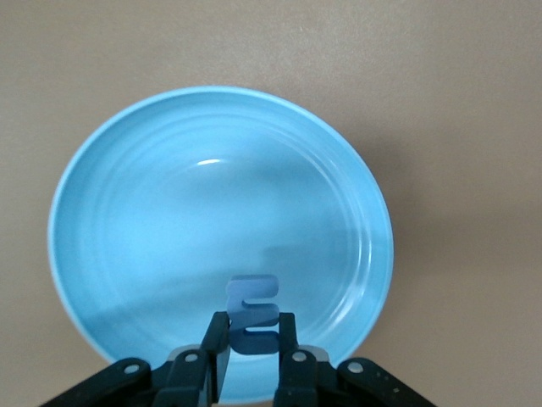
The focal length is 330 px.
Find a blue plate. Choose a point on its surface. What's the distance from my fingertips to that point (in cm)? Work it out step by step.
Where the fingertips would meet: at (253, 331), depth: about 16.4 cm
Blue plate: at (161, 195), depth: about 19.7 cm
Ahead = object depth - fingertip depth = 19.7 - 16.4 = 3.3 cm
Right of the fingertips: about -5.7 cm
Down from the fingertips: about -6.9 cm
Distance = sqrt(ahead^2 + right^2 + down^2) = sqrt(3.3^2 + (-5.7)^2 + (-6.9)^2) = 9.5 cm
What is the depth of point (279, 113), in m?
0.17
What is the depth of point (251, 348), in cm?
14.9
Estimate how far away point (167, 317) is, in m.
0.22
